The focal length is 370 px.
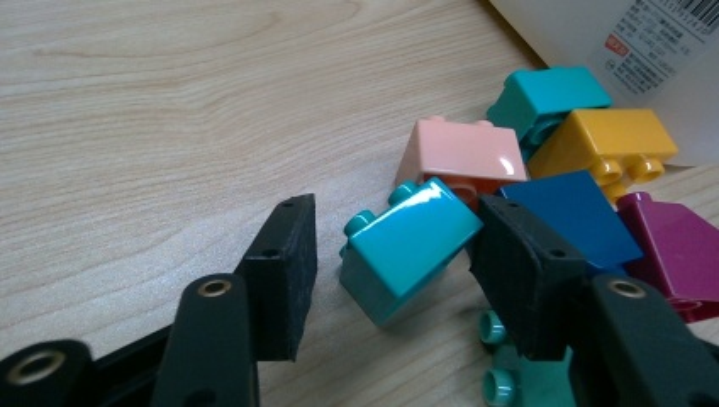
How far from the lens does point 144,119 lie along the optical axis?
13.6 centimetres

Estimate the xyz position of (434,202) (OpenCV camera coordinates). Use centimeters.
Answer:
(1.7, 0.0, 8.5)

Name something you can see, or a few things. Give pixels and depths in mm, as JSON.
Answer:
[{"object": "teal brick", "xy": [407, 246], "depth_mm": 82}, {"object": "green brick", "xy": [509, 373], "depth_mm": 97}, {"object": "table", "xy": [153, 102], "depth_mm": 140}]

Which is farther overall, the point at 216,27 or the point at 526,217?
the point at 216,27

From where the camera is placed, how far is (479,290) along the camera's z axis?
12.0 centimetres

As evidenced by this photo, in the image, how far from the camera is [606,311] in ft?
0.190

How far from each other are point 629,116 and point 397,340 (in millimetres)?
108

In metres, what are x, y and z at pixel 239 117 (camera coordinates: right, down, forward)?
(-0.046, -0.033, 0.142)

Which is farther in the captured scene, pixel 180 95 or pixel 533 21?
pixel 533 21

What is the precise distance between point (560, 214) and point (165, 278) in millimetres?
115

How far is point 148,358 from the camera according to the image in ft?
0.204

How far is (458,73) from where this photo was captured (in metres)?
0.171

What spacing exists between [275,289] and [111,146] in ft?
0.327

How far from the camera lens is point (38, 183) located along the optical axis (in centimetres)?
11.8

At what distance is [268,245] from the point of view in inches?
2.88

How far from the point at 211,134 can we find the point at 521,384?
12.8 cm

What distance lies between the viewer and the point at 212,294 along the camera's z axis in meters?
0.063

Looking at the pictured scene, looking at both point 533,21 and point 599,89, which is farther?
point 533,21
